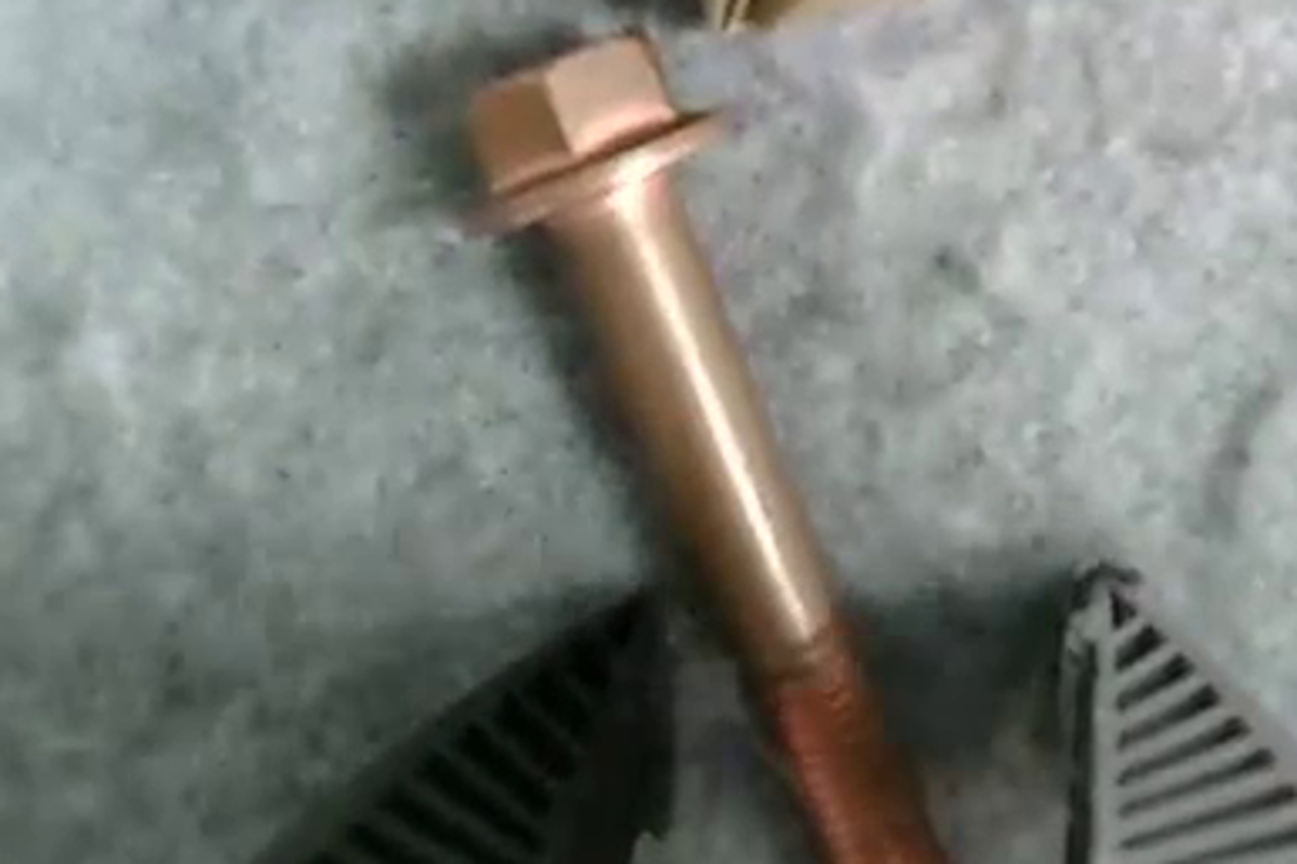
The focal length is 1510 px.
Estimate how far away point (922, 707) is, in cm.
12.5
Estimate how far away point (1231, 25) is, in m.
0.123
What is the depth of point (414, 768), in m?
0.107
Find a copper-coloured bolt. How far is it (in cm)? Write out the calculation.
Position in the image: (582, 136)
Endpoints: (559, 57), (809, 827)
Size in the image = sqrt((809 - 559)**2 + (827 - 57)**2) = 810 px
Actual size ~ 6.3 cm
Distance = focal length * actual size / size in the image = 1510 * 6.3 / 810 = 11.7 cm
